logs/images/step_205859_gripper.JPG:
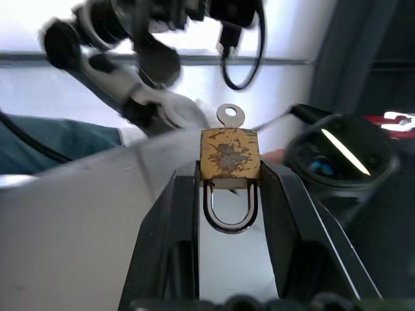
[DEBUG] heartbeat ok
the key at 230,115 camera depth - 121 mm
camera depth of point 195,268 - 65 mm
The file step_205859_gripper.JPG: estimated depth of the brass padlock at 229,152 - 99 mm
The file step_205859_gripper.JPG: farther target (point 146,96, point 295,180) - point 146,96
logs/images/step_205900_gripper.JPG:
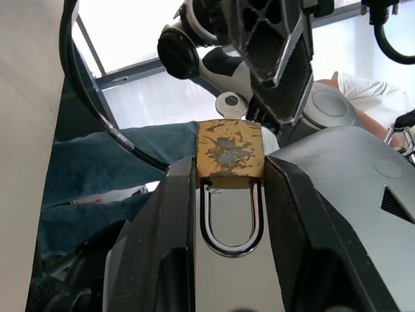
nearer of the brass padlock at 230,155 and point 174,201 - point 174,201
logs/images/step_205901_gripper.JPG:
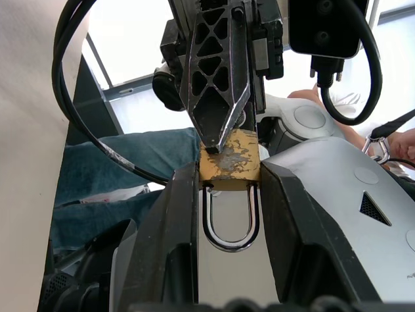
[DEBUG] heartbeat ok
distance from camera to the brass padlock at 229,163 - 94 mm
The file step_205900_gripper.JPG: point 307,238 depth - 62 mm
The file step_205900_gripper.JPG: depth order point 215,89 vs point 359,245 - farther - point 215,89
